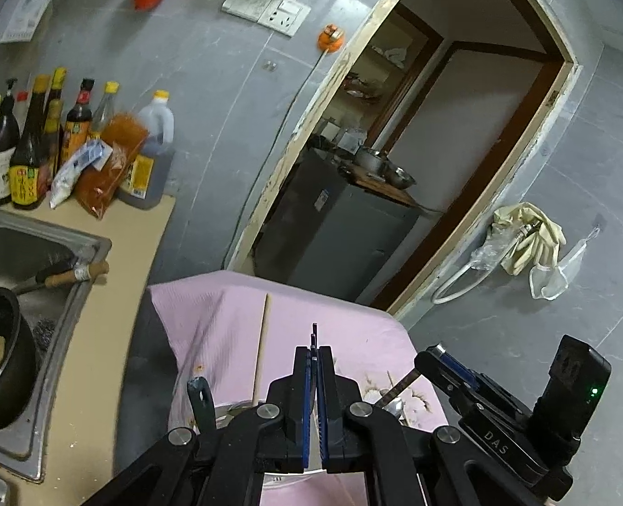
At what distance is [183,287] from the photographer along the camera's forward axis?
0.448 m

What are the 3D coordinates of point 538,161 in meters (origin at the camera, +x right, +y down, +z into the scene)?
(0.870, -0.386, 0.790)

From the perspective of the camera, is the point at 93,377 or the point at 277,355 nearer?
the point at 93,377

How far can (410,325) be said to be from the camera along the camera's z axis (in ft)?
3.960

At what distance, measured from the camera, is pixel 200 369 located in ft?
1.175

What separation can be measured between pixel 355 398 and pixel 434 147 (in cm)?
166.9

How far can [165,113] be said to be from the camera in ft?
1.534

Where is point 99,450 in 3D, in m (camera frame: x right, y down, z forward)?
(-0.231, 0.203, 0.180)

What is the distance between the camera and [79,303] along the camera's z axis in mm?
299

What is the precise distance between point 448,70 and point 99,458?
2256 mm

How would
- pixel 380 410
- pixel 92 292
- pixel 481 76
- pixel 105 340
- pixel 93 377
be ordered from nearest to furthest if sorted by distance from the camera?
1. pixel 380 410
2. pixel 93 377
3. pixel 105 340
4. pixel 92 292
5. pixel 481 76

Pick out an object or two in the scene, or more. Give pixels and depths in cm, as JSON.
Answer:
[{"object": "steel sink", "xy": [86, 243], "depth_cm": 38.4}]

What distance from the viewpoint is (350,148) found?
73.50 inches

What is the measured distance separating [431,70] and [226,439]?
7.264 feet

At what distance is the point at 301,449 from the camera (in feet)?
0.205

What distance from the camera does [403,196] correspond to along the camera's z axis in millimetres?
1366

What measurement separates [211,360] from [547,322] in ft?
3.234

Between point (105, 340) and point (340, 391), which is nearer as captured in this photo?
point (340, 391)
